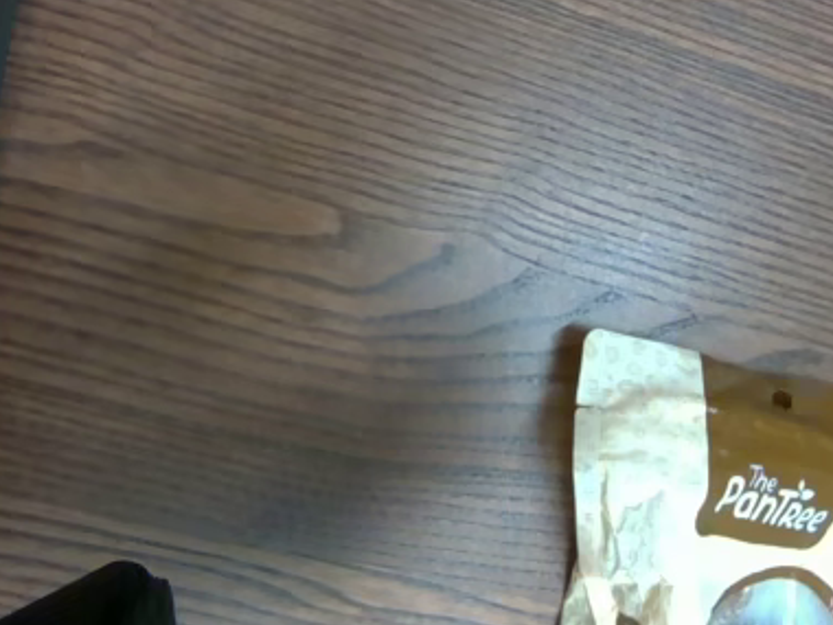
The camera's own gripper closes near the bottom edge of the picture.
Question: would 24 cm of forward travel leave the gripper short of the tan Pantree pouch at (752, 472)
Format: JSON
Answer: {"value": false}

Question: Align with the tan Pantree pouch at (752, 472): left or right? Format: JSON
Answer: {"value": "right"}

